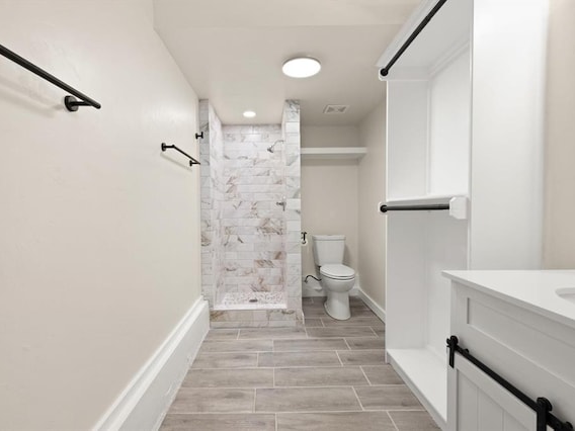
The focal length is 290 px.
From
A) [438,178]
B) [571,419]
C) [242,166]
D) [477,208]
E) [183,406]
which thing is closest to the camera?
[571,419]

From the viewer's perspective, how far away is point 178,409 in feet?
5.30

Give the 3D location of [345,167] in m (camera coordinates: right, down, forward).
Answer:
(0.74, -0.62, 3.76)

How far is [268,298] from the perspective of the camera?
3218mm

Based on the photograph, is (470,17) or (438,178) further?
(438,178)

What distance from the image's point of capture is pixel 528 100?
1.26 metres

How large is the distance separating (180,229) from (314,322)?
1658 millimetres

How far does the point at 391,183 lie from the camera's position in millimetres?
2091

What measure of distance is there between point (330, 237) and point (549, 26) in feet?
8.28

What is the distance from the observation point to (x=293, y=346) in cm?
239

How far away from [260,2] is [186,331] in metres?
2.16

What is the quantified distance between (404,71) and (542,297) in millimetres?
1772

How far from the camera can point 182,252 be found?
6.99 ft

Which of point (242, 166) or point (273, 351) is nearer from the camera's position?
point (273, 351)

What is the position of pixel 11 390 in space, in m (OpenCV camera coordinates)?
(-0.68, 0.43, 0.67)

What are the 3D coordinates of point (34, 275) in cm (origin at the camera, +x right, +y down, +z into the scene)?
(-69, 16, 75)

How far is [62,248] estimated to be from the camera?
2.82 feet

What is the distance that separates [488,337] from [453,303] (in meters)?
0.18

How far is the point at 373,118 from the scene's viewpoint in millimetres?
3196

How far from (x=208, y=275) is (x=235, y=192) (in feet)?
3.88

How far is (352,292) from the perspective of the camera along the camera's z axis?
376 centimetres

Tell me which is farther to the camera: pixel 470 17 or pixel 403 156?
pixel 403 156

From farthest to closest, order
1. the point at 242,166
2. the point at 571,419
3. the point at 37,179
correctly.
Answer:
the point at 242,166 > the point at 37,179 > the point at 571,419
